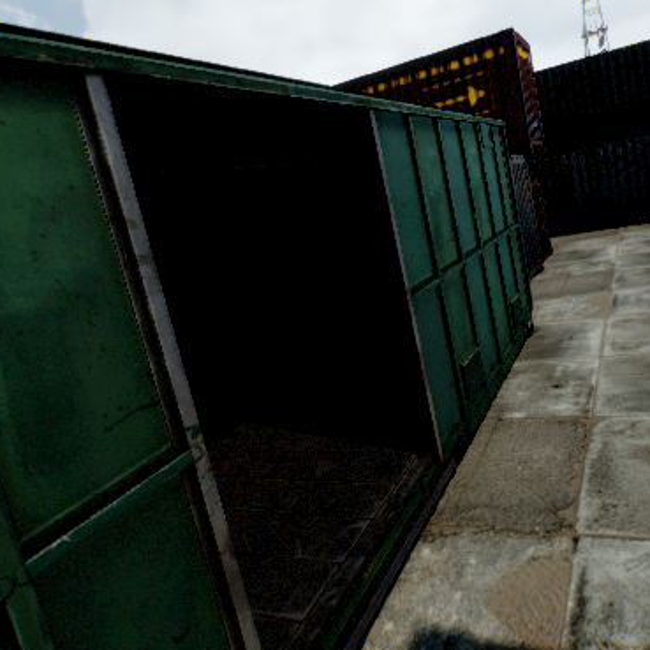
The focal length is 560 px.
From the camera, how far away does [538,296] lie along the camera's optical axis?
37.9 ft

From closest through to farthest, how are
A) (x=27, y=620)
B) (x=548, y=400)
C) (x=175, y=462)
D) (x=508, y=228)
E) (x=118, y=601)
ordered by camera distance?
(x=27, y=620) → (x=118, y=601) → (x=175, y=462) → (x=548, y=400) → (x=508, y=228)

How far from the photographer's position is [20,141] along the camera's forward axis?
1.99m

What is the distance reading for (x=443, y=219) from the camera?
5739 millimetres

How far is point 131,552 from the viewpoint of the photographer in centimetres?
224

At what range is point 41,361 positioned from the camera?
2001 millimetres

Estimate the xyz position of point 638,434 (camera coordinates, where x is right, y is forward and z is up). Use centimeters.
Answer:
(304, 525, -104)

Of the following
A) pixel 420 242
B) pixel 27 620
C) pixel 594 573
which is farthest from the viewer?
pixel 420 242

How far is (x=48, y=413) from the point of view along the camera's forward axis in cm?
201

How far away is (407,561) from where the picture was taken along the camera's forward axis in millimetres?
3970

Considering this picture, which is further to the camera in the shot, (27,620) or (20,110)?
(20,110)

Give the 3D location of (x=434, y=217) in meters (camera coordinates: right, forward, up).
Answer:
(1.11, 5.51, 1.09)

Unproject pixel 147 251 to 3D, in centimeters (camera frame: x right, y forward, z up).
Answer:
(-71, 235, 31)

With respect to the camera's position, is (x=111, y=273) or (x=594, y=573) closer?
(x=111, y=273)

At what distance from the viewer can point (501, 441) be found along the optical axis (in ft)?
19.1

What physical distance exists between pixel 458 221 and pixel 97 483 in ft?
16.4

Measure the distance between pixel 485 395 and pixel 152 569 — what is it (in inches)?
188

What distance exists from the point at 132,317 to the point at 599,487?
13.3ft

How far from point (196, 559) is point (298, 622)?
117 centimetres

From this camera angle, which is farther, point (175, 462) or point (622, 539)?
point (622, 539)

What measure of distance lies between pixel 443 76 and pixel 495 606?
13366mm

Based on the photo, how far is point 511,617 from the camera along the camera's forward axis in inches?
140

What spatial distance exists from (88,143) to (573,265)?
13939mm
